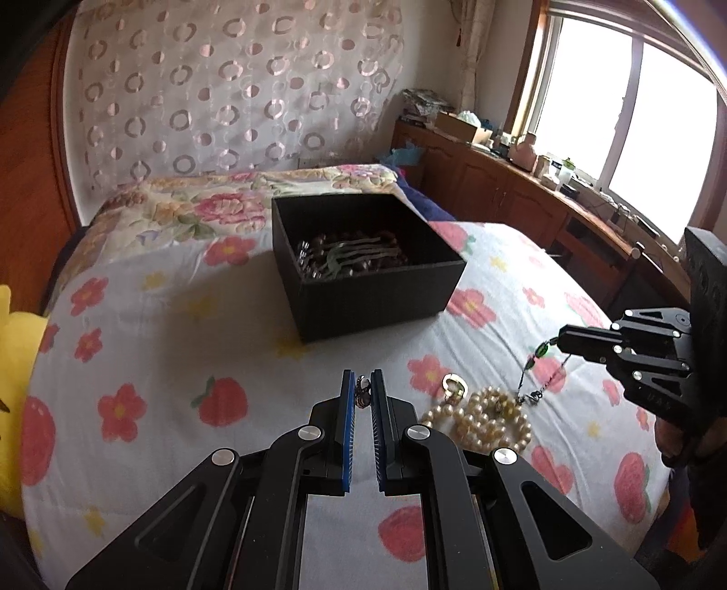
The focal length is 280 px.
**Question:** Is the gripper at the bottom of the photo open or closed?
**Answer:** It is nearly closed, with a small shiny item between its tips.

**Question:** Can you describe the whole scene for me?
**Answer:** A dark box of beads and jewelry sits on a white sheet printed with strawberries and flowers, with a pile of pearl-like beads lying nearby. One black gripper reaches in from the bottom and another, held by a hand, comes in from the right. Behind them are floral bedding, a patterned curtain, and a wooden counter under a bright window.

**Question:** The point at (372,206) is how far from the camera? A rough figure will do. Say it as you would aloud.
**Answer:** Twenty-seven centimetres

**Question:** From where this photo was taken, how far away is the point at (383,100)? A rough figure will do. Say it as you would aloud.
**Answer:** One hundred sixty-seven centimetres

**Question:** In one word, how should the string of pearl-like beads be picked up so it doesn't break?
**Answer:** Gently

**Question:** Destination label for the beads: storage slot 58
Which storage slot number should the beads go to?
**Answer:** Slot 58

